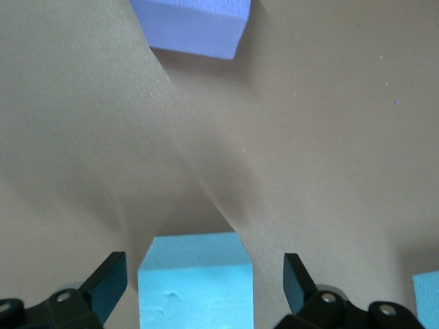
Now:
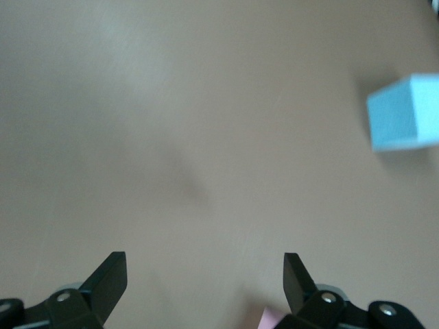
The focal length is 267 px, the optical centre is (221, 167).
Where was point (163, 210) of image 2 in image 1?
out of view
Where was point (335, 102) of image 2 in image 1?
[363, 285]
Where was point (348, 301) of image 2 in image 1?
on the gripper
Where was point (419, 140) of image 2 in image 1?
out of view
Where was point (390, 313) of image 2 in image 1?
on the gripper
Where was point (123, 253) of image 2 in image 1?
on the gripper
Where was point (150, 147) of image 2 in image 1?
out of view
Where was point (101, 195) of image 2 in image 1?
out of view
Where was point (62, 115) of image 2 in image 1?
out of view
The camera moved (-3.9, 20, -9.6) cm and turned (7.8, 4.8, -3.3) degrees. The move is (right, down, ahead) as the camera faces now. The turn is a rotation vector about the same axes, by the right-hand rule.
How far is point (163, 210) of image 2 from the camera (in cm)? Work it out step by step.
Same point in image 1: out of view, so can't triangulate
Estimated depth: about 25.8 cm
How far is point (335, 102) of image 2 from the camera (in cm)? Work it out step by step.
Same point in image 1: (363, 285)
Lens distortion: small
With the camera's turn undone = (363, 285) rotated by (-7.8, -4.8, 3.3) degrees = (337, 333)
Shift in y = 333 - 102 = 231 px
Pixels from centre = 333 - 167 = 166 px
Depth = (focal length * move down - pixels from centre * move ahead) / shift = (267 * 20 - 166 * (-9.6)) / 231 = (5340 - (-1593.6)) / 231 = 6933.6 / 231 = 30.0 cm
